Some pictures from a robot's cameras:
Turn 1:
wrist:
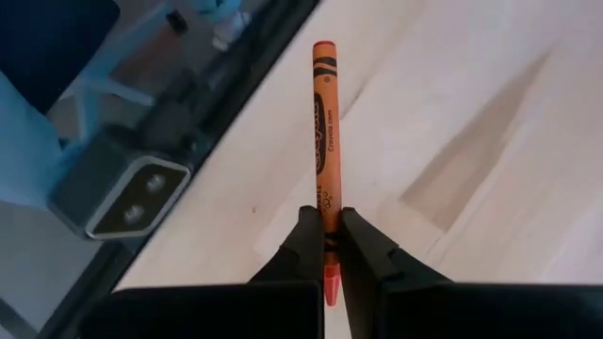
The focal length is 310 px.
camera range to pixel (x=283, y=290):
3.4 cm
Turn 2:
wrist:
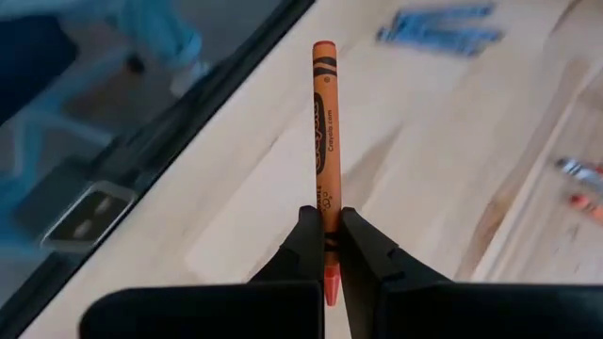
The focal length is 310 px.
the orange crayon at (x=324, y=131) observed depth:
10.2 cm
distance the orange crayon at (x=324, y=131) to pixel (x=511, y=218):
20.3 cm
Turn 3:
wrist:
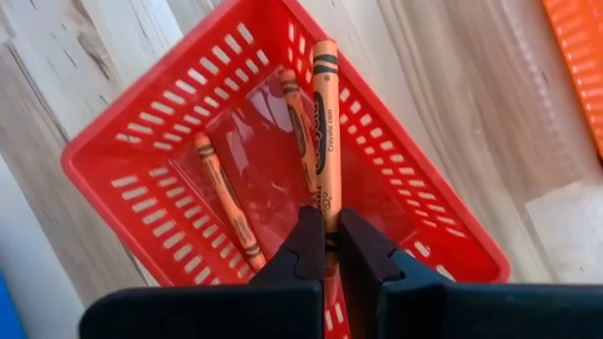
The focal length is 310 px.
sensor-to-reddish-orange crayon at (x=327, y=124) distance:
10.1 cm
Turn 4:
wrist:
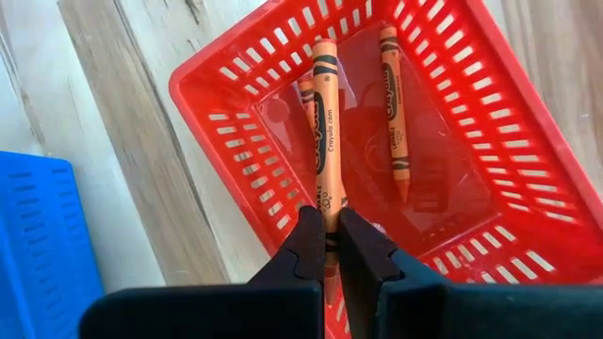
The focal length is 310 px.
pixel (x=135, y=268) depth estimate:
19.7 cm
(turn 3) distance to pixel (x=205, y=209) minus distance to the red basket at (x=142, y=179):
2.6 cm
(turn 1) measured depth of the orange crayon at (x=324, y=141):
10.0 cm
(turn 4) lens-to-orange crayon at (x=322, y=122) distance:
10.2 cm
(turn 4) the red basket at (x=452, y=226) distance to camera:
16.5 cm
